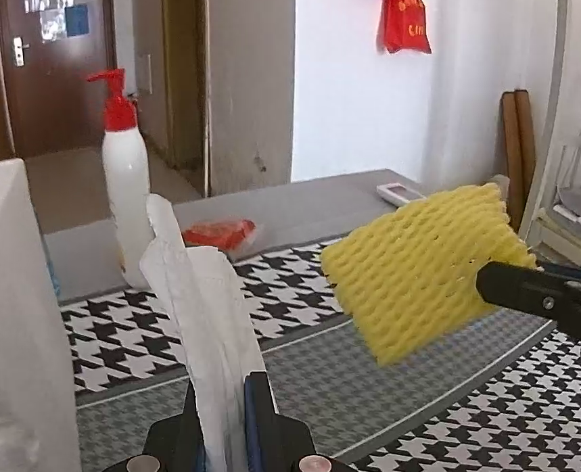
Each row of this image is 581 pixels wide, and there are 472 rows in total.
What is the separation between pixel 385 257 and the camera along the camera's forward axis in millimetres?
191

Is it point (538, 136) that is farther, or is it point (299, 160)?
point (538, 136)

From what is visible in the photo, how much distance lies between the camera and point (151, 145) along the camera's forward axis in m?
3.29

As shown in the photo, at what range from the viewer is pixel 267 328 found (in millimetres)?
337

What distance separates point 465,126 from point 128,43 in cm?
288.0

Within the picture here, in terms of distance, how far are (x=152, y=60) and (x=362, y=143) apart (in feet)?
6.49

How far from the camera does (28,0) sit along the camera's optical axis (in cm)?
259.4

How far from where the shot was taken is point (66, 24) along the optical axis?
287.3cm

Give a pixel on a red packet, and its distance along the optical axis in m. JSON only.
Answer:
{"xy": [220, 232], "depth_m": 0.427}

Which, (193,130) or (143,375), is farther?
(193,130)

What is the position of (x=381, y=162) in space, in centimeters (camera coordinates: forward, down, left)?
(174.4, -31.6, -39.5)

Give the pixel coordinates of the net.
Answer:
(419, 273)

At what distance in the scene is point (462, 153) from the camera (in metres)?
2.02

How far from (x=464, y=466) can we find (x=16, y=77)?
12.701 feet

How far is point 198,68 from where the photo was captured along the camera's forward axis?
261.1cm

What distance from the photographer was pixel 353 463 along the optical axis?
227 mm

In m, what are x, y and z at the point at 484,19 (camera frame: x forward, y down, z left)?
(1.720, -1.084, -1.001)

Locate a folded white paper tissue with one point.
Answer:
[205,306]

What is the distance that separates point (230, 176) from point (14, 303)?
1917mm

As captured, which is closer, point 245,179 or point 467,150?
point 245,179
